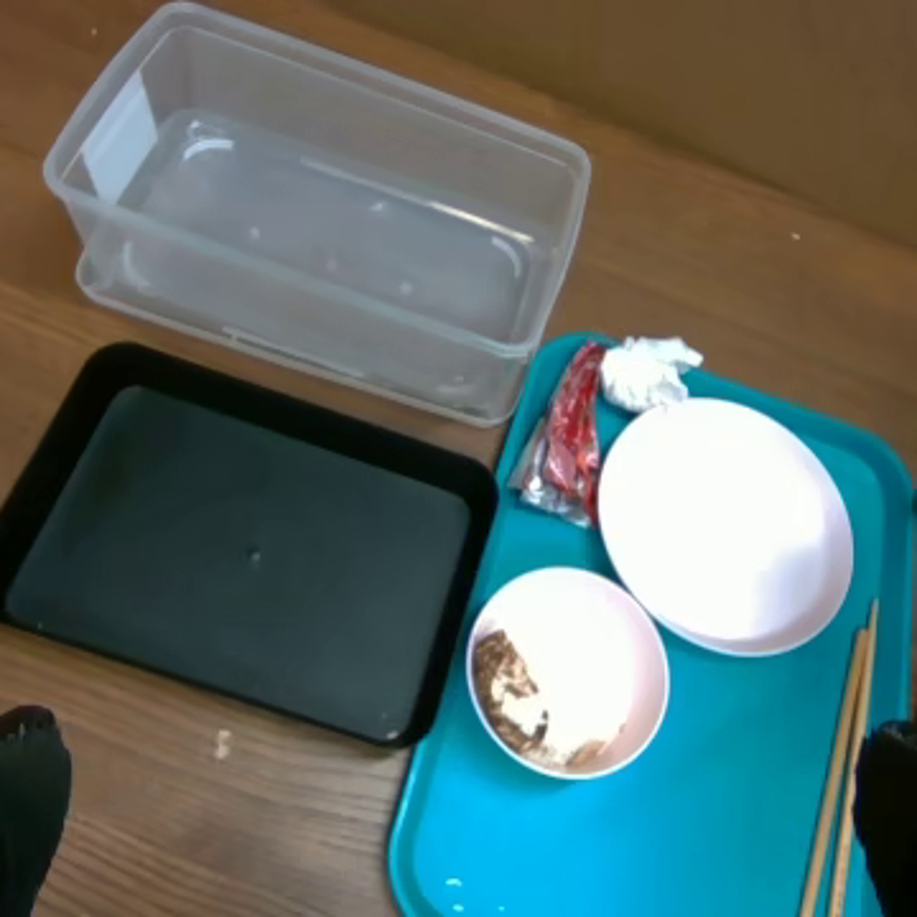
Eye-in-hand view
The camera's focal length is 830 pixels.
Judging by the image, how wide do you think the bowl at pixel (x=561, y=632) is? Report lengths in cm. Digits only. 11.8
